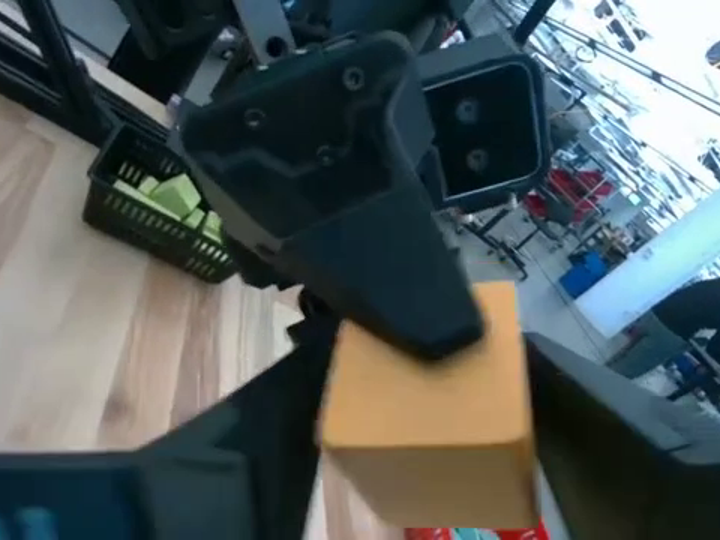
Work out how far the surface at (519, 129) is from the camera's viewpoint. Tell me briefly. -> 166 millimetres.
What's the distance from my viewpoint to the surface at (381, 318)? Tell me briefly. -> 79 millimetres or so.
Say which is nearer to the lens: the surface at (14, 222) or the surface at (606, 110). Tell me briefly. -> The surface at (14, 222), by the look of it.
